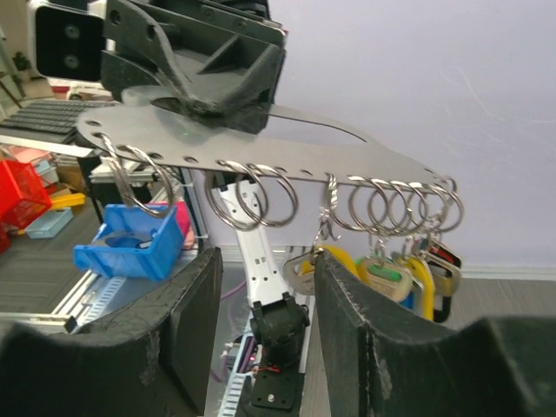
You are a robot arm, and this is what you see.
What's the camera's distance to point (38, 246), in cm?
approx. 257.9 cm
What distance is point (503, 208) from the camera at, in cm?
approx. 76.3 cm
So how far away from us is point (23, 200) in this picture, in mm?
approx. 2670 mm
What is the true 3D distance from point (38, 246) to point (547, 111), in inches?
approx. 114.6 in
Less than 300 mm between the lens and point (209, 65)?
yes
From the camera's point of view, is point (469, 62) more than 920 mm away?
no
